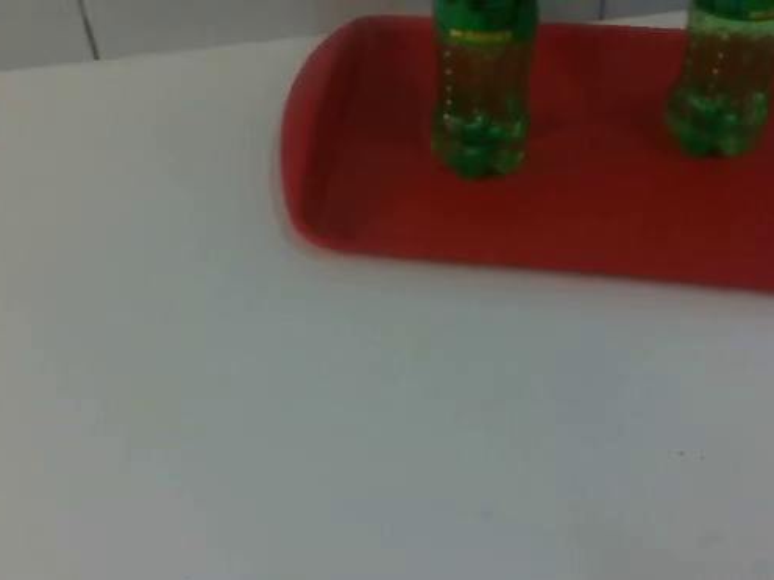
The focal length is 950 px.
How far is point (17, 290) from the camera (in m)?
0.574
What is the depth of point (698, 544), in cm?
44.8
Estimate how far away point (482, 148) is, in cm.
59.9
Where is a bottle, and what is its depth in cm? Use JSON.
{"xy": [484, 35], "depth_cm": 53.6}
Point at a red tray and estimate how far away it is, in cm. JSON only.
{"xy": [606, 198], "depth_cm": 59.9}
